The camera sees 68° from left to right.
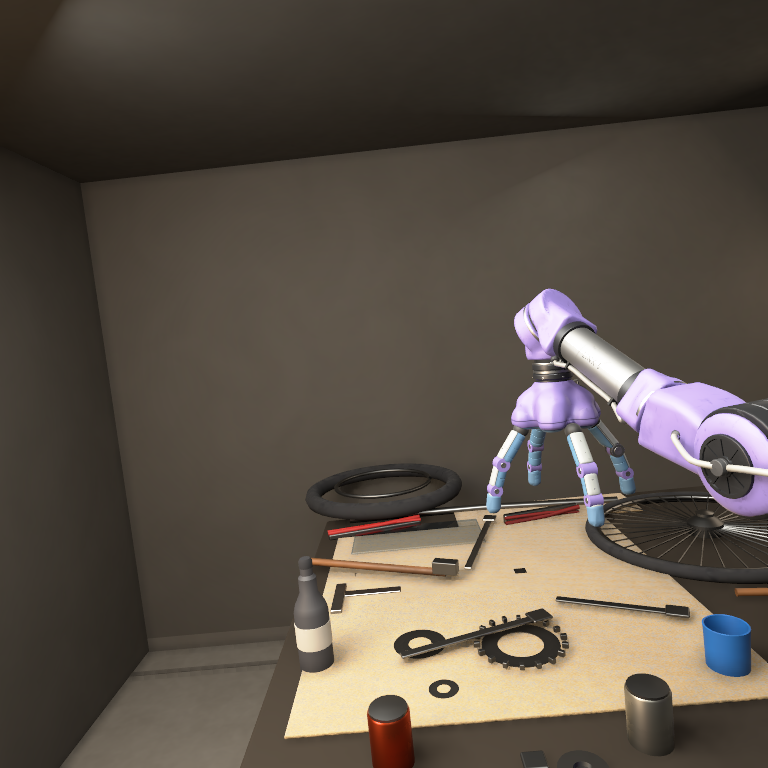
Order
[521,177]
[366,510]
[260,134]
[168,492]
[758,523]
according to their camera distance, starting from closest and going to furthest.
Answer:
[758,523]
[366,510]
[260,134]
[521,177]
[168,492]

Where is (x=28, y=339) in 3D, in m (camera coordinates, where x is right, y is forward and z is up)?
(-1.338, 2.147, 0.167)

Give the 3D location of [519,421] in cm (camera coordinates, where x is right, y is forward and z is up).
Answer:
(20.5, 86.3, -5.7)

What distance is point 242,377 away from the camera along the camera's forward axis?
2700 millimetres

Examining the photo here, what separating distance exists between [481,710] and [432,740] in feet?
0.363

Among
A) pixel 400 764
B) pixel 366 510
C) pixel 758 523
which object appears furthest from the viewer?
pixel 366 510

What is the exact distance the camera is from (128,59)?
158.4 centimetres

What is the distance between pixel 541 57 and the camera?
1833 mm

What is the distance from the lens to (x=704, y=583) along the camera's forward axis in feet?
4.769

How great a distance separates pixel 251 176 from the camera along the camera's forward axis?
8.572 ft

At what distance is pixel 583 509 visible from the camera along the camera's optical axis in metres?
2.064

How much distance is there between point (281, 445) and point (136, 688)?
4.060ft

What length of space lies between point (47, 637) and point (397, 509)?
1.361 metres

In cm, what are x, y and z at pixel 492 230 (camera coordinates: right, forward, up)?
(49.7, 261.5, 70.4)

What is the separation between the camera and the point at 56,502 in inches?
87.28

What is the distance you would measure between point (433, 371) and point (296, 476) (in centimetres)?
82.6

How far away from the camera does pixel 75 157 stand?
90.37 inches

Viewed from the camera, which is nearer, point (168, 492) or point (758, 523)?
point (758, 523)

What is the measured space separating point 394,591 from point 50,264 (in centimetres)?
191.2

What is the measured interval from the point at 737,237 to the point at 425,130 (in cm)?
150.2

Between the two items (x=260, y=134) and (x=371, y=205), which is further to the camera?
(x=371, y=205)

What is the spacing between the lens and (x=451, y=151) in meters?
2.586

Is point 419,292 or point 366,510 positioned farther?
point 419,292
